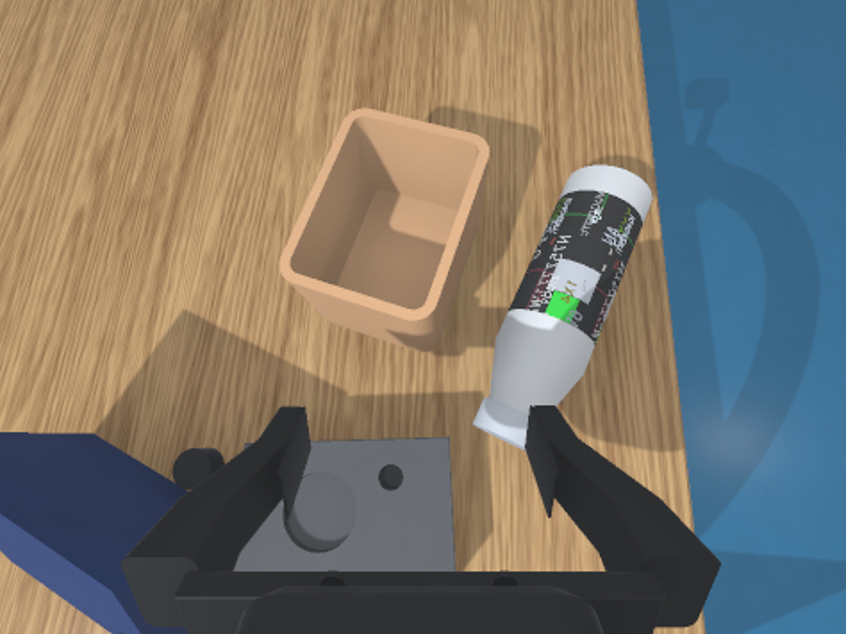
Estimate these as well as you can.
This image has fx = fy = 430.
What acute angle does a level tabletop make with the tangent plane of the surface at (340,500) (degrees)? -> 0°.
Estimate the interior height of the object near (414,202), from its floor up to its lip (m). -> 0.061 m.
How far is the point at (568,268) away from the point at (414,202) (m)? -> 0.100 m.
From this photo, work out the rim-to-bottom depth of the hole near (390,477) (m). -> 0.018 m.
